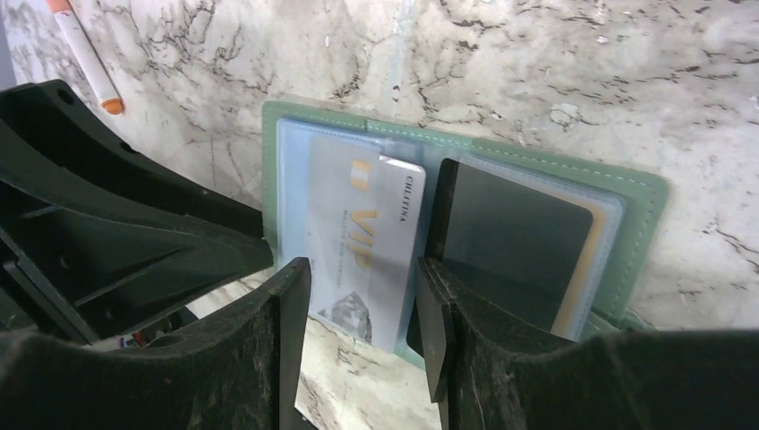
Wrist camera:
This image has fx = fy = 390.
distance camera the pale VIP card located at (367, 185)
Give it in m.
0.154
